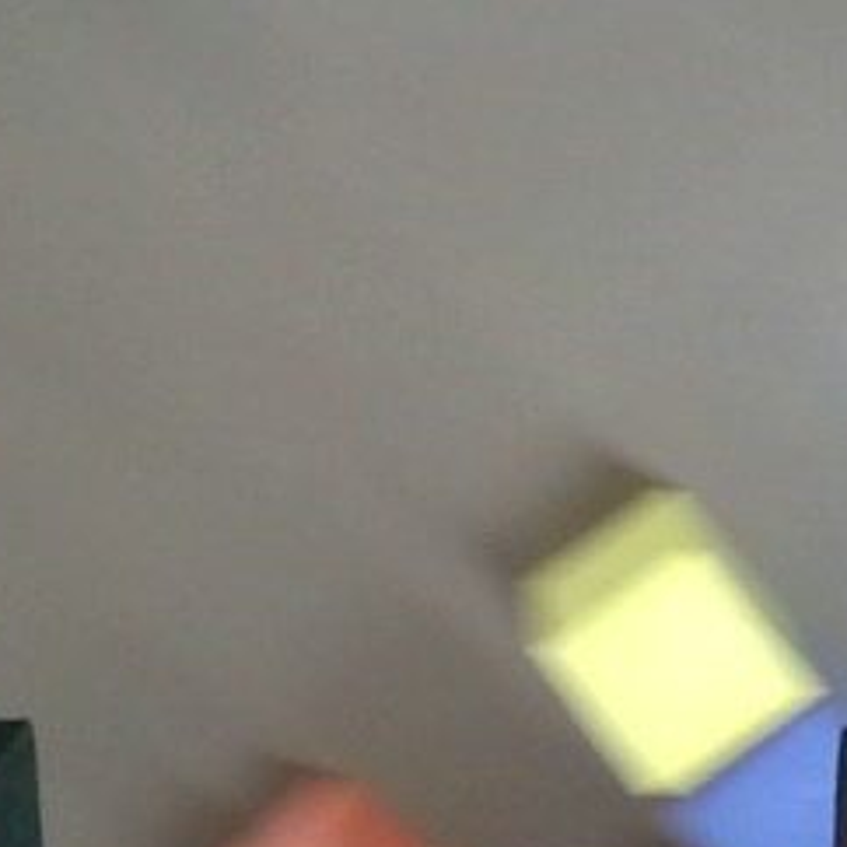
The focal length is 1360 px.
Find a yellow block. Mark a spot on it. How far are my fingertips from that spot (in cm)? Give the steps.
Where the fingertips would meet: at (437, 804), depth ≈ 16.4 cm
Yellow block: at (656, 642), depth ≈ 42.2 cm
Forward = object depth - fingertip depth = 42.2 - 16.4 = 25.8 cm
Right of the fingertips ≈ 5.2 cm
Down from the fingertips ≈ 4.7 cm
Straight-line distance = sqrt(forward^2 + right^2 + down^2) = sqrt(25.8^2 + 5.2^2 + 4.7^2) = 26.7 cm
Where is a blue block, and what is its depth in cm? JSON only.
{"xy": [757, 820], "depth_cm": 43.1}
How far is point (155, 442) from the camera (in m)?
0.475
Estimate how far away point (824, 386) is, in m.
0.472
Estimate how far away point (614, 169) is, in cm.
45.8
